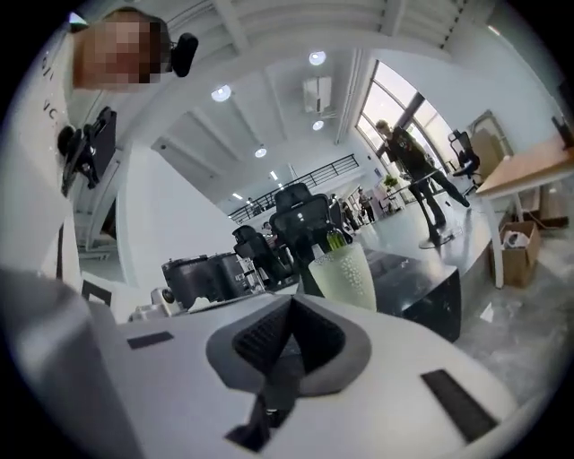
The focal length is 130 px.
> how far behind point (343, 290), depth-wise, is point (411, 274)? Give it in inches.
2.5
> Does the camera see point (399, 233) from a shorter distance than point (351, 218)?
Yes.
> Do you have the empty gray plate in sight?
No.
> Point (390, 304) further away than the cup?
Yes.
